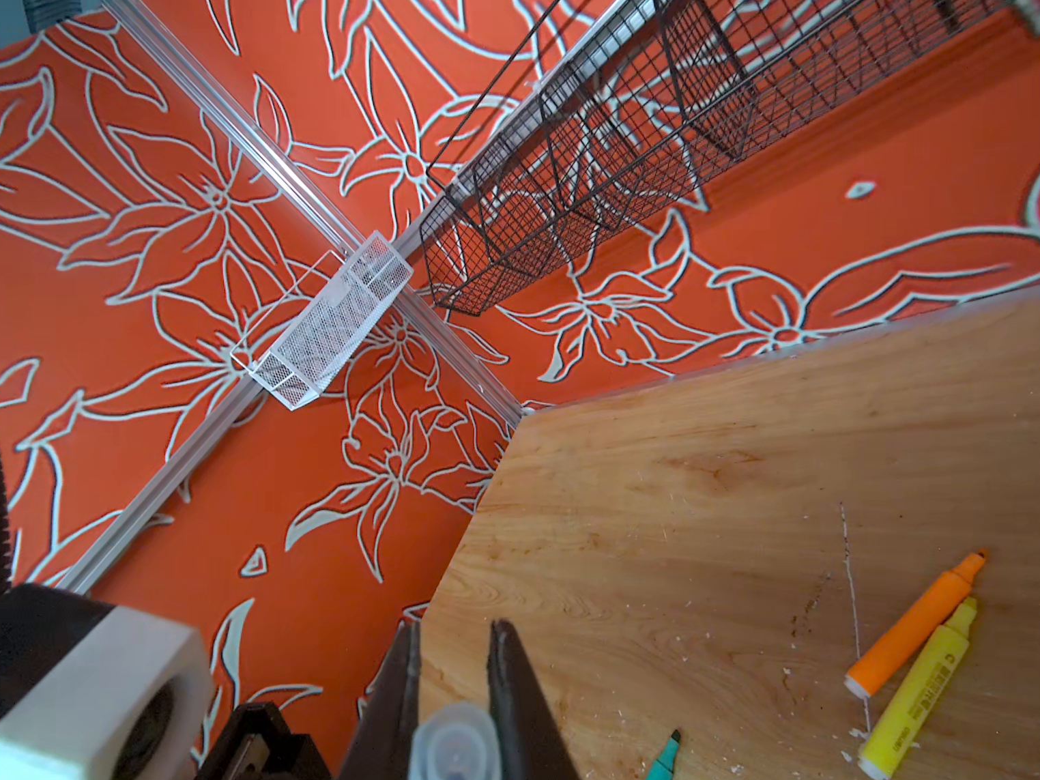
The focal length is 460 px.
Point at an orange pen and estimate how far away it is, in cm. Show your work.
Location: (901, 641)
Edge pixels: (852, 691), (986, 552)
Span in the image = sqrt((986 - 852)**2 + (691 - 552)**2) = 193 px
Real span ~ 12.2 cm
Distance from the camera = focal length * real span / span in the image = 460 * 12.2 / 193 = 29.1 cm
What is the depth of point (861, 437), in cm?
41.4
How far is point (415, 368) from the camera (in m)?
0.877
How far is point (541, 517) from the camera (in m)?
0.678
